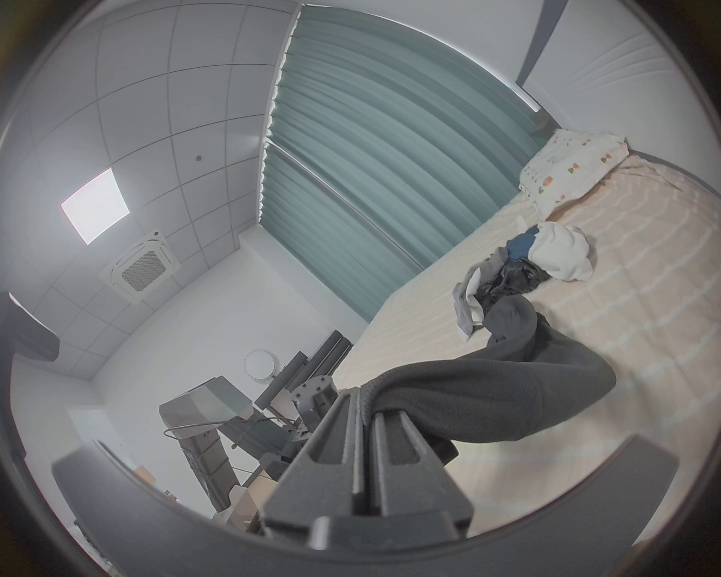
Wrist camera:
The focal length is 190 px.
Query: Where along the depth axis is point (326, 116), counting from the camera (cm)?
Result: 149.6 centimetres, roughly.
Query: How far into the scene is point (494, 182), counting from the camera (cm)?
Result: Depth: 120.2 centimetres.
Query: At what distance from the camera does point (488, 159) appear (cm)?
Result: Looks like 112.4 centimetres.
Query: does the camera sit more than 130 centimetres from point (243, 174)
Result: Yep.
